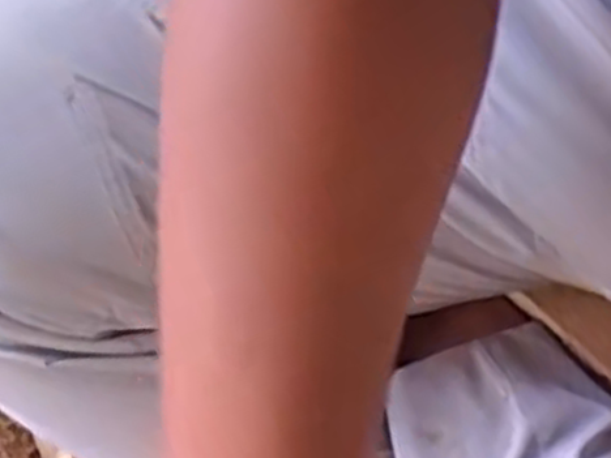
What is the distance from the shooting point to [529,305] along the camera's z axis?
50.0 centimetres

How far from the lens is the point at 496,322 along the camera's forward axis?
19.78 inches

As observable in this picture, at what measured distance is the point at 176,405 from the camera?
26.3 centimetres

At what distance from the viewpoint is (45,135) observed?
0.419m

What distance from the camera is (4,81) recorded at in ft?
1.415

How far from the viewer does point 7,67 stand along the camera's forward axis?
0.436 metres

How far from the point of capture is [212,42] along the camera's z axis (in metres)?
0.276

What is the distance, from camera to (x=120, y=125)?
417 mm

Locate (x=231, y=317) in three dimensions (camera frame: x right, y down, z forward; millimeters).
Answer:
(-19, 23, 265)

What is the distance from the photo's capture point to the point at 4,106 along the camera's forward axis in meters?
0.427

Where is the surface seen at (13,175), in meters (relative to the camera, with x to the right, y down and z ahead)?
(-0.121, -0.022, 0.421)
